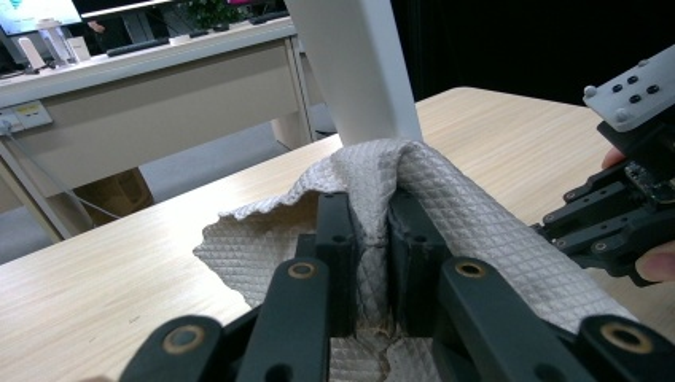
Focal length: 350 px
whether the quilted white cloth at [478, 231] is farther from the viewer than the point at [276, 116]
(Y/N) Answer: N.
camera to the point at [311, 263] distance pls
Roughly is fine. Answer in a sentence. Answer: That's 0.07 m.
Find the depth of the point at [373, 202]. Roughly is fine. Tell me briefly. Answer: Maybe 0.09 m.
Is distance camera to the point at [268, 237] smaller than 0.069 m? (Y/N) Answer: N.
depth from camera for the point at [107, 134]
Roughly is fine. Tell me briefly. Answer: Approximately 1.38 m.
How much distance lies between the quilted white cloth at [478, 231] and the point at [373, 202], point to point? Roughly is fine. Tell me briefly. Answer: Close to 0.03 m.
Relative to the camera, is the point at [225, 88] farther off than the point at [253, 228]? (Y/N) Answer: Y.
